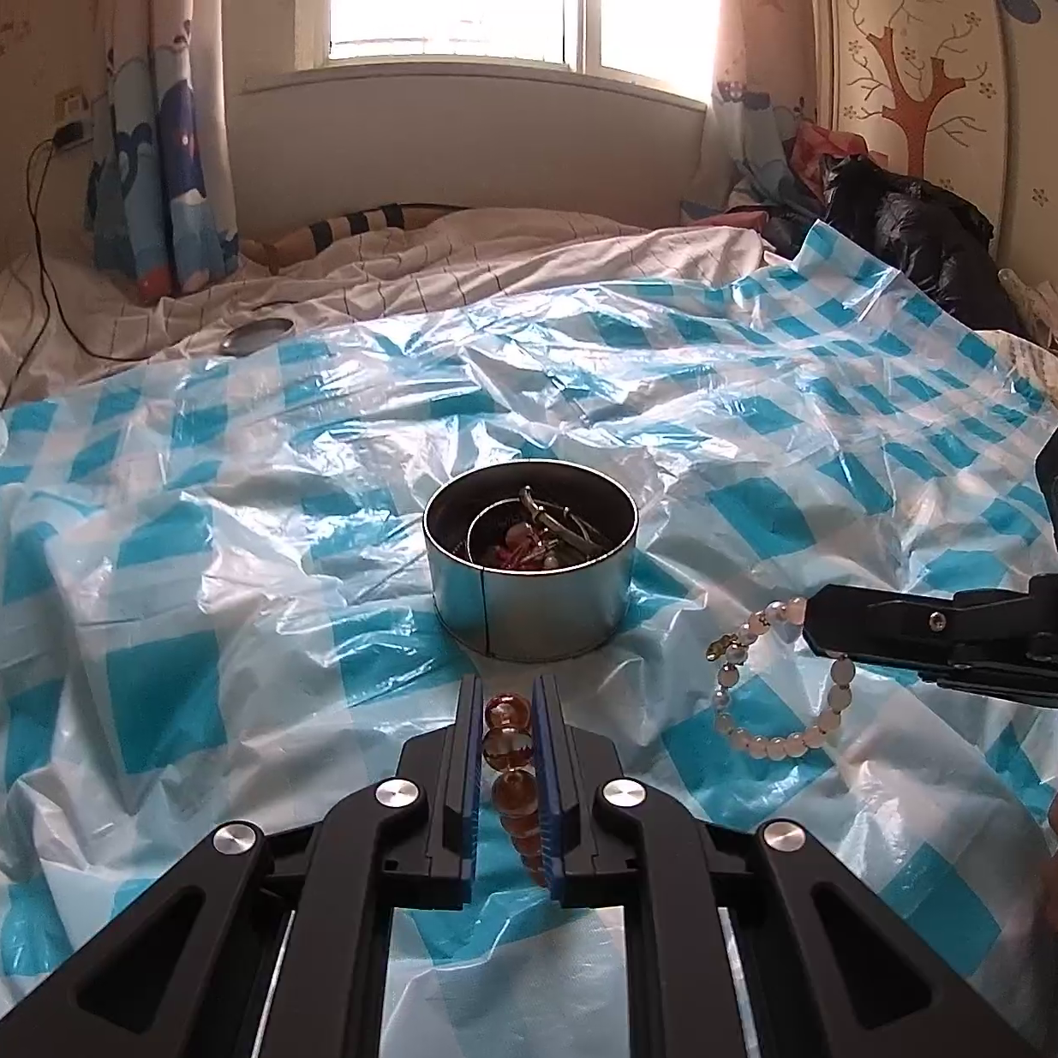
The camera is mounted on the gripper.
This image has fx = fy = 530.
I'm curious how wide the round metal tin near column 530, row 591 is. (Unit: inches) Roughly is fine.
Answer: 3
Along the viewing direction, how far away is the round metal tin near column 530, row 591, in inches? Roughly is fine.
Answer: 8
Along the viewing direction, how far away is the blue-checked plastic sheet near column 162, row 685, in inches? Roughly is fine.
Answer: 8
